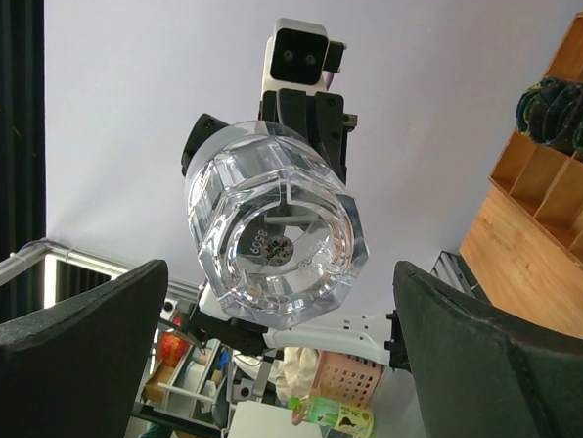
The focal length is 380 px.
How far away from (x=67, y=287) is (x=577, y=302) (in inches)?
136.70

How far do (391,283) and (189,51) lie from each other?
66.3cm

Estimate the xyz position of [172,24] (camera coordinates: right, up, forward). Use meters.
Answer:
(-0.225, 0.370, 0.720)

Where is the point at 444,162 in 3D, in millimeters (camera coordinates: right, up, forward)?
(313, 116, 772)

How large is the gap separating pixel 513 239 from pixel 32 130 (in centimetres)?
260.2

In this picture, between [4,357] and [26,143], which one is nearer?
[4,357]

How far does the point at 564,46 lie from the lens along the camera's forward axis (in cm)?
53.8

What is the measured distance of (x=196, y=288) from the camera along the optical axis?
0.952 meters

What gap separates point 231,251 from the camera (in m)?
0.137

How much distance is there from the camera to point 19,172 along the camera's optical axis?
2310mm

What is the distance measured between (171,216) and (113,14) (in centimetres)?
41.9

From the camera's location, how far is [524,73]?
2.267 ft

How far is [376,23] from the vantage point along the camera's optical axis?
27.26 inches

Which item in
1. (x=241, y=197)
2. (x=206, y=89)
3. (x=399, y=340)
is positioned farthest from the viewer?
(x=206, y=89)

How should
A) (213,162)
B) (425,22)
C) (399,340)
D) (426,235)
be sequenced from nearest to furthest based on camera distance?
(213,162), (399,340), (425,22), (426,235)

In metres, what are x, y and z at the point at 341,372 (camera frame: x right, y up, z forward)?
(0.128, -0.390, 0.961)

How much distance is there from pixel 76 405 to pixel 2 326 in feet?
0.080

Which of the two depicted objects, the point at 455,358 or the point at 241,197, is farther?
the point at 241,197

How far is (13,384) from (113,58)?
32.60 inches

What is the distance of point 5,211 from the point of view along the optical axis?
2311 mm

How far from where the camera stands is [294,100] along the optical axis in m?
0.277

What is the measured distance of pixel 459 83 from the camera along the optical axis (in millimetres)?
713

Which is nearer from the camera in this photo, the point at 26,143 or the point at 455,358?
the point at 455,358
